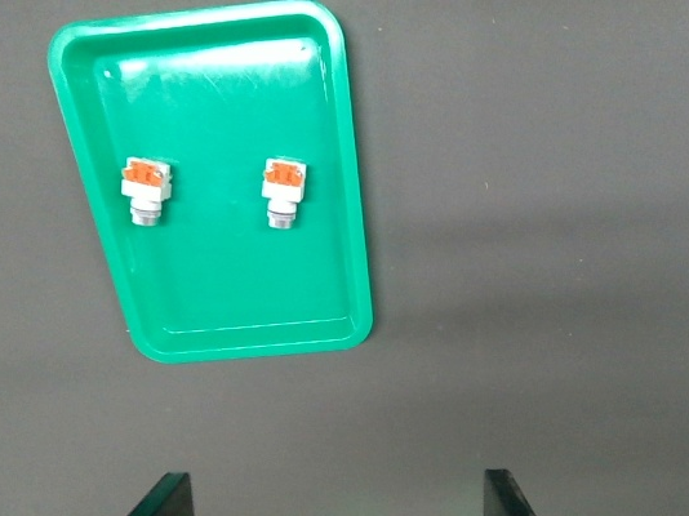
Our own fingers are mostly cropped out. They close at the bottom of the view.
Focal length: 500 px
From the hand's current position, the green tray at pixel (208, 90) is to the left.
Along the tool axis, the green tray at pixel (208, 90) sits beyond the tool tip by 33.0 centimeters.
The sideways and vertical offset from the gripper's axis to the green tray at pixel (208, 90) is 14.5 centimeters left and 24.7 centimeters up.
